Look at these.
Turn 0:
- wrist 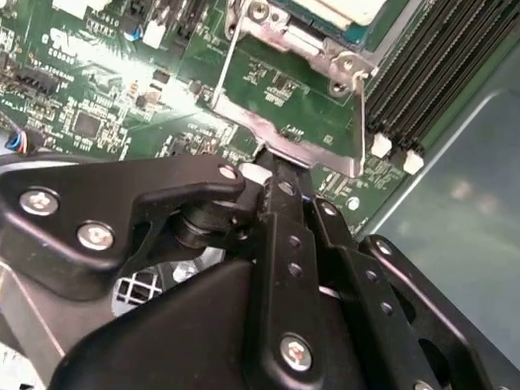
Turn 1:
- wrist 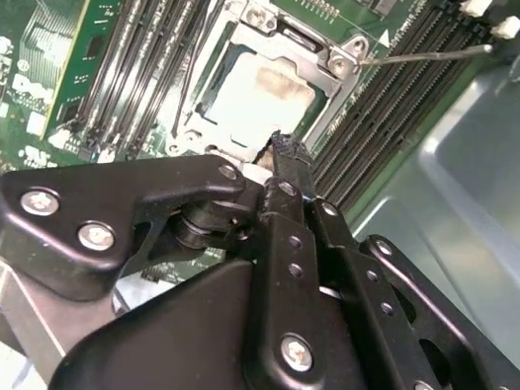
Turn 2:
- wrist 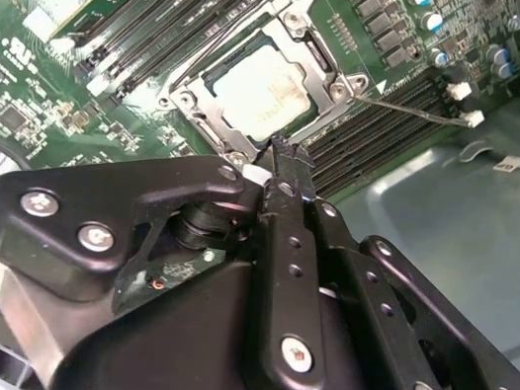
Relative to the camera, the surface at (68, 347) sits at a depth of 62 millimetres.
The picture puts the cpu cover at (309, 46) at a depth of 198 millimetres.
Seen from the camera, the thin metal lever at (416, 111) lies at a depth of 223 millimetres.
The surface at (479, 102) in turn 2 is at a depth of 227 millimetres.
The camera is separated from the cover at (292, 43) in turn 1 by 182 millimetres.
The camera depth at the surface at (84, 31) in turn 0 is 168 millimetres.
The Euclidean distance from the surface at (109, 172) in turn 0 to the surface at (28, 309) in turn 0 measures 33 millimetres.
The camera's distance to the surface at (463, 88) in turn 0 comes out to 189 millimetres.
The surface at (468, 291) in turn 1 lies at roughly 160 millimetres from the camera.
